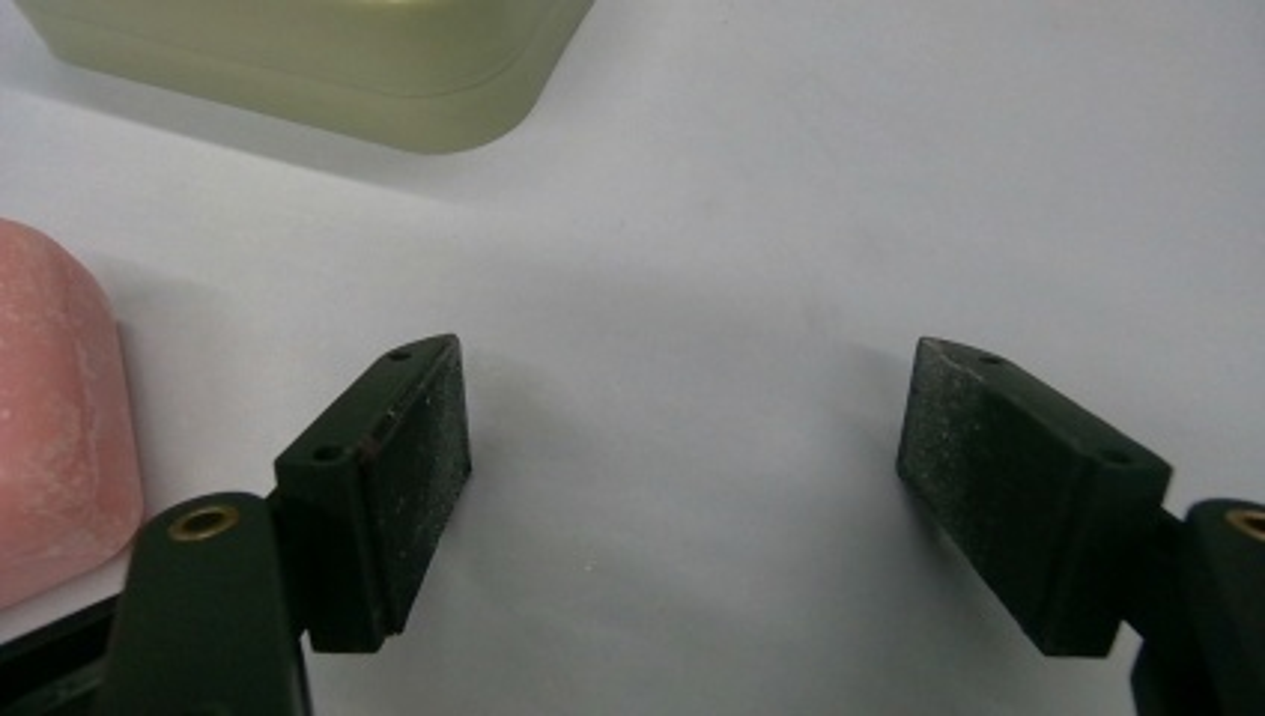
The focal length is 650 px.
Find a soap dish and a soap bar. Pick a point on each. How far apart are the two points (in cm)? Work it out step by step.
Soap dish: at (320, 70), depth ≈ 12.4 cm
Soap bar: at (52, 410), depth ≈ 8.4 cm
Offset in the image plane ≈ 6.4 cm
Depth offset = 12.4 − 8.4 = 4.0 cm
Distance = √(offset in the image plane² + depth offset²) = √(6.4² + 4.0²) = 7.5 cm
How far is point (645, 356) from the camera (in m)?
0.113
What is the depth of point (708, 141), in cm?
13.8
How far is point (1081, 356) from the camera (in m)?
0.115
